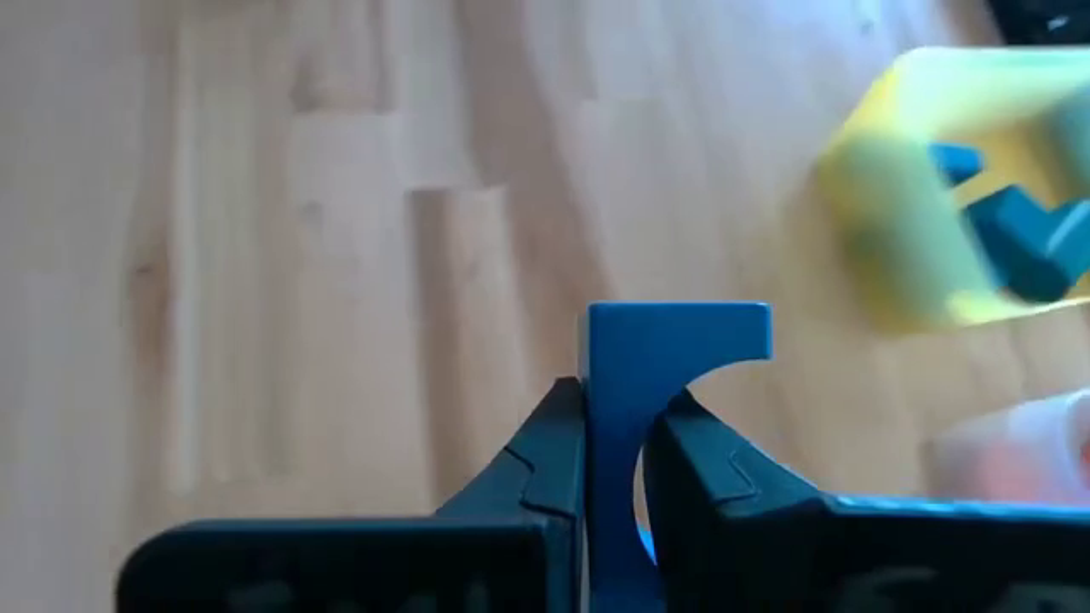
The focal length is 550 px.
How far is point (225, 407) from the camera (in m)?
0.201
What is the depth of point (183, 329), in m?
0.205
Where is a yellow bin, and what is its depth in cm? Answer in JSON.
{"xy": [959, 96], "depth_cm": 29.3}
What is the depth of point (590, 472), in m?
0.084
